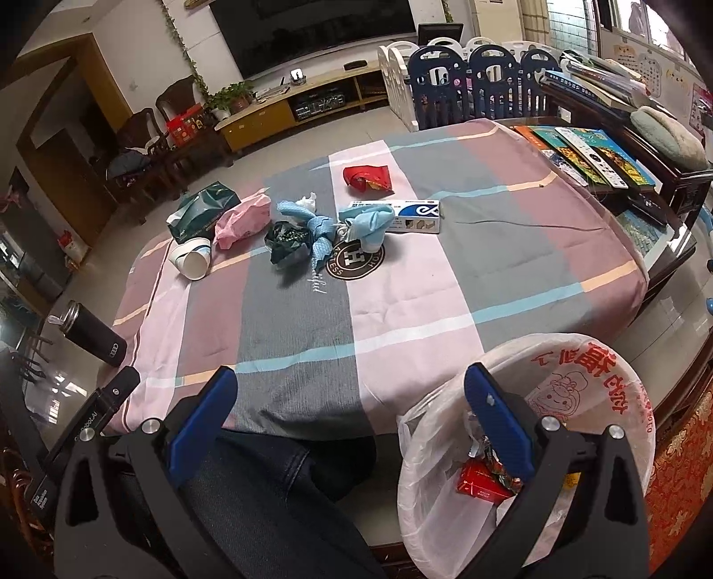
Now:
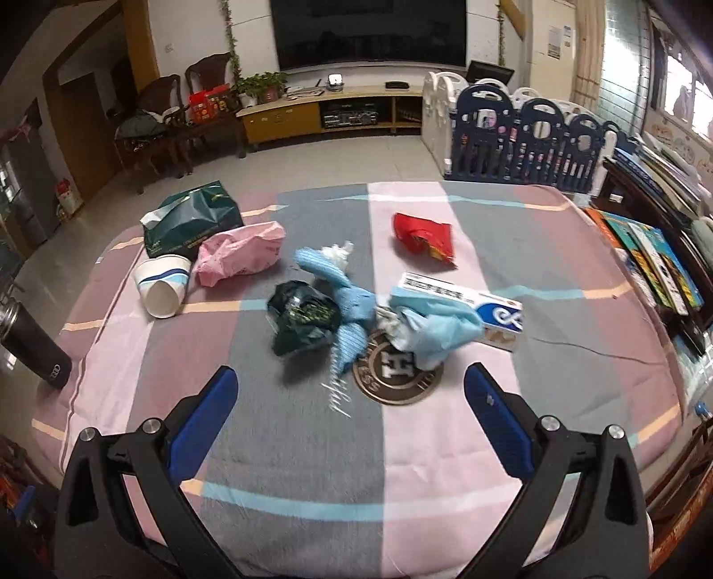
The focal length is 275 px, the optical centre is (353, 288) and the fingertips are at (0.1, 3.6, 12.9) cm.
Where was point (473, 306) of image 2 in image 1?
[399, 208]
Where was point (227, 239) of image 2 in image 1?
[233, 213]
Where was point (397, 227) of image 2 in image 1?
[346, 176]
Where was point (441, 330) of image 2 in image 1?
[366, 220]
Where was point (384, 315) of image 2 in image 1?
[338, 227]
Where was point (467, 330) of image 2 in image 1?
[384, 215]
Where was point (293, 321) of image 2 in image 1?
[280, 241]
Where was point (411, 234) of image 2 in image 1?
[354, 177]
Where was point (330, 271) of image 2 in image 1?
[302, 211]
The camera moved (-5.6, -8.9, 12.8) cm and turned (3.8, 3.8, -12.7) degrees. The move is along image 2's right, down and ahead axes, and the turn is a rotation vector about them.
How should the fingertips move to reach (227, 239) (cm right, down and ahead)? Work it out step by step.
Same point in image 1: (233, 213)
Lens distortion: too large to triangulate
Depth by eye ≈ 29.9 cm
Right of the camera ≈ -15.0 cm
Down from the camera ≈ -5.8 cm
From the fingertips = (right, down, depth) − fingertips = (-15.0, -5.8, 29.9) − (0.1, 3.6, 12.9) = (-15.1, -9.4, 17.0) cm
Between the fingers? no
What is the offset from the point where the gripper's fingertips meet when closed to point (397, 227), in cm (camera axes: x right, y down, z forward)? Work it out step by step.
Same point in image 1: (346, 176)
Lens distortion: small
With the camera's turn undone = (346, 176) rotated by (-3.8, -3.8, 12.7) degrees = (351, 196)
Disparity in x = 351 − 397 = -46 px
Pixels from centre = 351 − 353 = -2 px
Depth = (focal length × move right − pixels from centre × move ahead) / disparity = (275 × (-5.6) − (-2) × 12.8) / (-46) = (-1540 − (-25.6)) / (-46) = -1514.4 / (-46) = 32.9 cm
Right of the camera ≈ 5.4 cm
Down from the camera ≈ -7.5 cm
From the fingertips = (right, down, depth) − fingertips = (5.4, -7.5, 32.9) − (0.1, 3.6, 12.9) = (5.3, -11.1, 20.0) cm
Between the fingers? no
